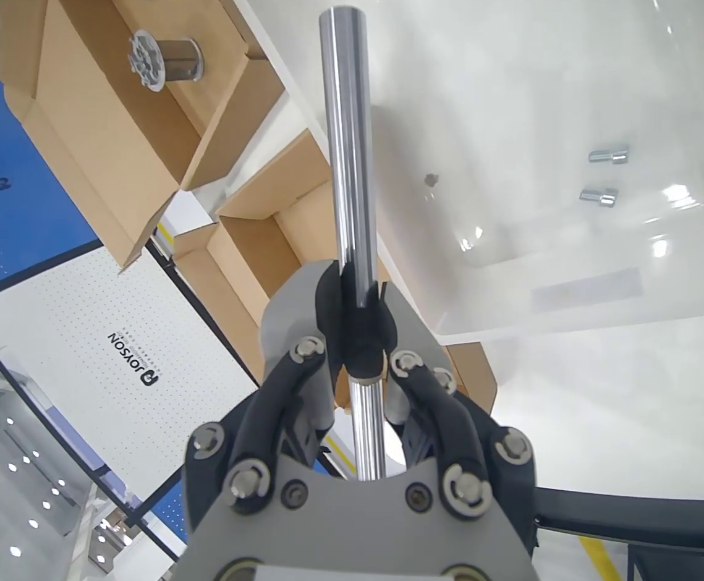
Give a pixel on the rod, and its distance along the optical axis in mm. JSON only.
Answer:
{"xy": [347, 148], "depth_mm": 112}

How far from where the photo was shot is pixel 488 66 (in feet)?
0.648

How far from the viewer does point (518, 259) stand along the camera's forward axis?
0.839 feet

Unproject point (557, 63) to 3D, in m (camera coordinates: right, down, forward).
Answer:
(0.130, -0.143, 0.178)

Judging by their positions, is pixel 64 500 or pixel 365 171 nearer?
pixel 365 171

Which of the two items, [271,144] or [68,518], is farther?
[68,518]

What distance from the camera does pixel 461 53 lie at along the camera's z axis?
20.1 centimetres

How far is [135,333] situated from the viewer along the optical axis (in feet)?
5.697

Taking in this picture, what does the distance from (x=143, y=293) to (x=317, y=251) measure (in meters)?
1.933

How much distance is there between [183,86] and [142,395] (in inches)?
74.63

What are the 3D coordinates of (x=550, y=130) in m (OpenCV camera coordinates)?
(0.136, -0.109, 0.199)

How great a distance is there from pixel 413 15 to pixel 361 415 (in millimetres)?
266

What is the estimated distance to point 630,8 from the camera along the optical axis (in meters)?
0.145

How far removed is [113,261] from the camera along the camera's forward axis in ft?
5.782

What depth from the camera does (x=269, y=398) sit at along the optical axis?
79 millimetres

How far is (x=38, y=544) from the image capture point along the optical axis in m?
2.647

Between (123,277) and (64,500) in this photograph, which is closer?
(123,277)

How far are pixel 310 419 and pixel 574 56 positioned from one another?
251 mm
